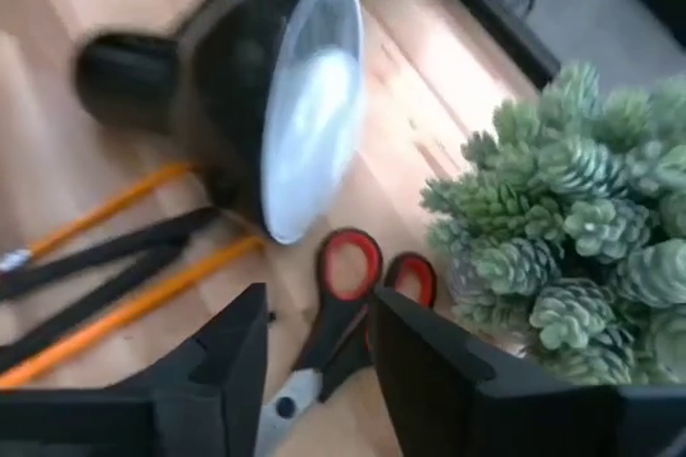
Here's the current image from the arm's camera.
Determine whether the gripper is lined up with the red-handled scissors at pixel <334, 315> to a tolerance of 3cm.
No
